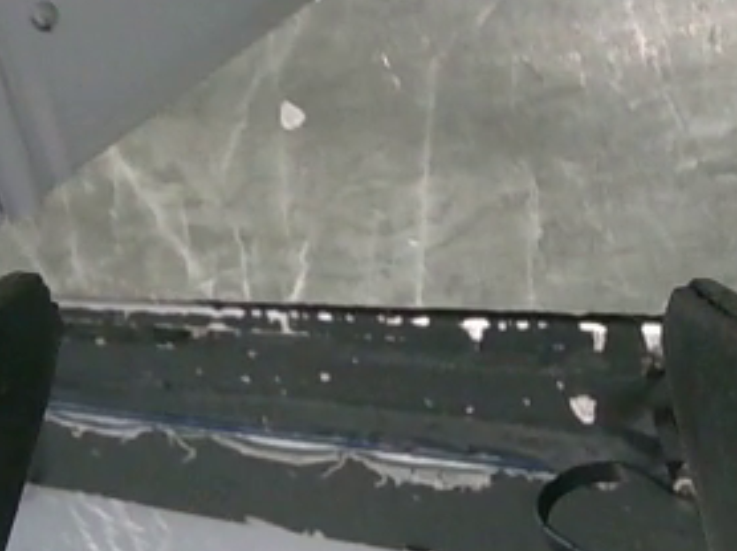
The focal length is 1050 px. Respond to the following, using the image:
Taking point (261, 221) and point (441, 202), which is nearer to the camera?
point (441, 202)

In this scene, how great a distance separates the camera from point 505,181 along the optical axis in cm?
29.7

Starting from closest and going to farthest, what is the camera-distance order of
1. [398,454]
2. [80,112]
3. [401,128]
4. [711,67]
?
[80,112] < [711,67] < [401,128] < [398,454]

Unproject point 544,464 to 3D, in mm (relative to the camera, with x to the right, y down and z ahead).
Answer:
(59, 63, 355)

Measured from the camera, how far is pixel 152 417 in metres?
0.46

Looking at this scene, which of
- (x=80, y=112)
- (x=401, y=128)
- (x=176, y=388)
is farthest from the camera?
(x=176, y=388)

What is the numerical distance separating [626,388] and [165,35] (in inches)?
6.98

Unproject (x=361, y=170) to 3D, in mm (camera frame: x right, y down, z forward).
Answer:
(-2, -33, 322)

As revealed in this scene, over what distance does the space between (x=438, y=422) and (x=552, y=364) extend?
0.199ft

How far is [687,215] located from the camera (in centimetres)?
27.4

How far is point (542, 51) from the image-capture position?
266mm

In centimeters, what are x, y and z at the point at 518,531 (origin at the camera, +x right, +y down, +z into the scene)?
(5.3, 9.0, 37.9)

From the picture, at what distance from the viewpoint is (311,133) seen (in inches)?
12.75

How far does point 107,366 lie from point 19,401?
0.33 metres

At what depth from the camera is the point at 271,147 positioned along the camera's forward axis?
1.102 ft

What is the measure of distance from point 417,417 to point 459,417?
0.74 inches

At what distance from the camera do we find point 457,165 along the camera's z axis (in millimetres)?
303

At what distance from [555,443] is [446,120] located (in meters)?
0.12

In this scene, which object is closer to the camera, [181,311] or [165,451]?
[181,311]

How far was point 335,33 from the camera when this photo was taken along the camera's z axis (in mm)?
297

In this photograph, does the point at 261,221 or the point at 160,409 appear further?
the point at 160,409

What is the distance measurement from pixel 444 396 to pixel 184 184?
0.12 m

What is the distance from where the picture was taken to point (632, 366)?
12.35 inches
